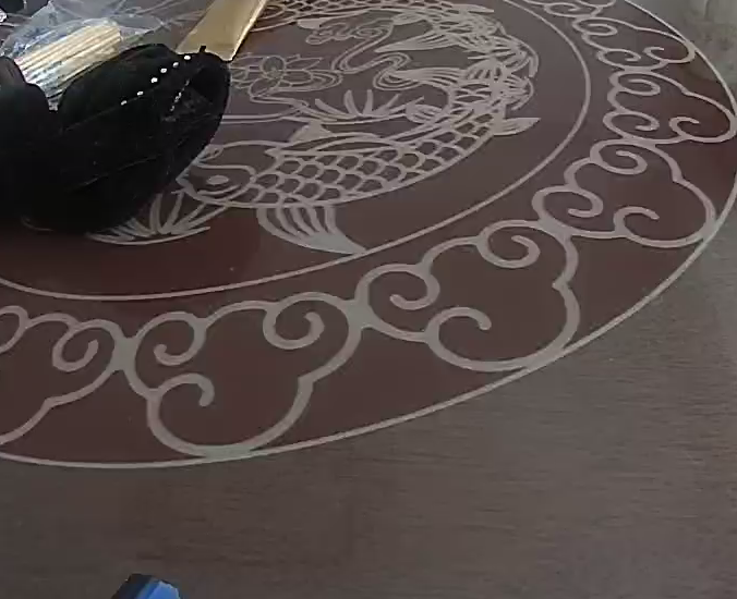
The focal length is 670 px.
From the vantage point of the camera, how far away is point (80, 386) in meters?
0.157

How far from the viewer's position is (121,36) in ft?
0.950

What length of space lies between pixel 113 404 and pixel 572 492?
0.106 metres

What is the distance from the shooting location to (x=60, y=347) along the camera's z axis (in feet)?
0.546

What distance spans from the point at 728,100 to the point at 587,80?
0.182 feet

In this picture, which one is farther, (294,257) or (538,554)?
(294,257)

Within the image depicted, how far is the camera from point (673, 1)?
0.293 meters

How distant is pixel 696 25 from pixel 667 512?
251 mm

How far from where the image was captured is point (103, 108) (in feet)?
0.605

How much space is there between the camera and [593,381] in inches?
5.54

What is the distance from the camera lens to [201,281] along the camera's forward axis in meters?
0.176

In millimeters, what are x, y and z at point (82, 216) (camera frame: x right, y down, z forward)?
(-88, -27, 193)

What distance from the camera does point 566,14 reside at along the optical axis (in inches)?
10.99

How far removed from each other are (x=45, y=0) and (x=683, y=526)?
19.25 inches

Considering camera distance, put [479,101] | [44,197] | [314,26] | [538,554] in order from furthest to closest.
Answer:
1. [314,26]
2. [479,101]
3. [44,197]
4. [538,554]

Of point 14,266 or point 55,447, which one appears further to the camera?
point 14,266

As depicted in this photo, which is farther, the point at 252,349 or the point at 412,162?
the point at 412,162

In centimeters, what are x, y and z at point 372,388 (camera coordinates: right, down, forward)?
(0.1, 1.9, 14.6)

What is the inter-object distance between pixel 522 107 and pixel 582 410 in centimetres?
12.4

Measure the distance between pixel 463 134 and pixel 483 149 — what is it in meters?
0.011

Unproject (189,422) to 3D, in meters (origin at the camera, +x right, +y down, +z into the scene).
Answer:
(-0.041, 0.026, 0.145)

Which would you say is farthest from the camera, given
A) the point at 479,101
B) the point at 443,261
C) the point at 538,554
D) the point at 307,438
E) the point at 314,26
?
the point at 314,26

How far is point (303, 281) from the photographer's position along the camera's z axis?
0.562 ft
